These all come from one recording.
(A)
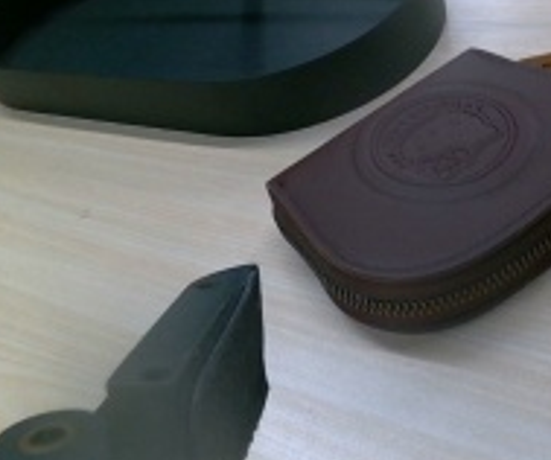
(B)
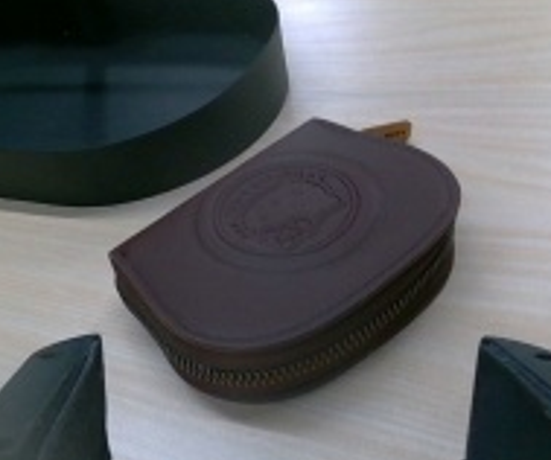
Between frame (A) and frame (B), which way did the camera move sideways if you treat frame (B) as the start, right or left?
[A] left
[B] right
[A] left
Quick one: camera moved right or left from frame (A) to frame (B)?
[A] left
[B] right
[B] right
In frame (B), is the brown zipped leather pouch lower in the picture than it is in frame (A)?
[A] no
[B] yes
[B] yes
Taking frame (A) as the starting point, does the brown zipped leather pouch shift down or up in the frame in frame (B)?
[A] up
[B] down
[B] down
